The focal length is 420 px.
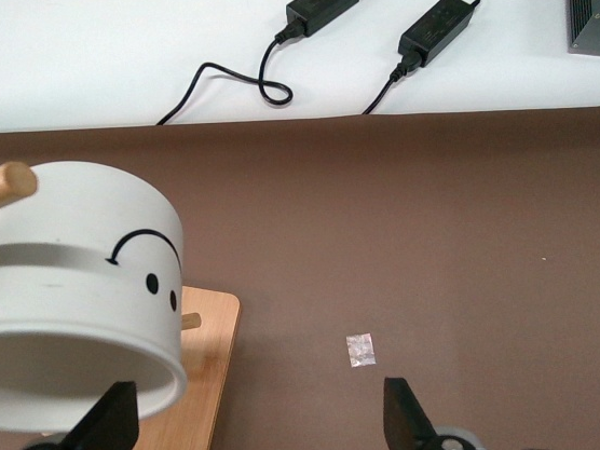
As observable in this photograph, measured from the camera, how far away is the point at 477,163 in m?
0.494

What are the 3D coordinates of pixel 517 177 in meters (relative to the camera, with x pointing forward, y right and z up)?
(0.485, 0.249, 0.054)

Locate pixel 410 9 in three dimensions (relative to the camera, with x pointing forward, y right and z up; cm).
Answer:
(61.3, 16.0, 31.4)

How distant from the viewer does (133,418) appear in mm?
144

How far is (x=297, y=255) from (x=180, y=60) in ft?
1.091

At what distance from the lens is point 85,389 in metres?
0.190

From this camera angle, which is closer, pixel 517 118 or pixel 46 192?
pixel 46 192

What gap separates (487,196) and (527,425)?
23.4cm

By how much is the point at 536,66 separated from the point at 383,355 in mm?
442

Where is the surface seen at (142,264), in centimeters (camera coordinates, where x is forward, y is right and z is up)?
(16.0, -6.1, -1.6)

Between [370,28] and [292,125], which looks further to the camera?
[370,28]

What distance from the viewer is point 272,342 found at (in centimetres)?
41.3

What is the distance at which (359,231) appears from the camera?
46.1 centimetres

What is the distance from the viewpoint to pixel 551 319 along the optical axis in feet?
1.364

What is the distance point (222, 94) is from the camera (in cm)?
55.4

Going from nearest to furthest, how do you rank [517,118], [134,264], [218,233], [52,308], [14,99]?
[52,308]
[134,264]
[218,233]
[517,118]
[14,99]

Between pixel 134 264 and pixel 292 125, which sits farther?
pixel 292 125

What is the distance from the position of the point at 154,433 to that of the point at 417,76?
0.520 m

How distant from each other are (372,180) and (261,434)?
0.292 meters

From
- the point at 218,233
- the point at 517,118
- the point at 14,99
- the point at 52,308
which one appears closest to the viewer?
the point at 52,308

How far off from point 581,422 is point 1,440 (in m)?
0.534

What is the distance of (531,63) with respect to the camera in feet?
1.863

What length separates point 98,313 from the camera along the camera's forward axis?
13.5cm
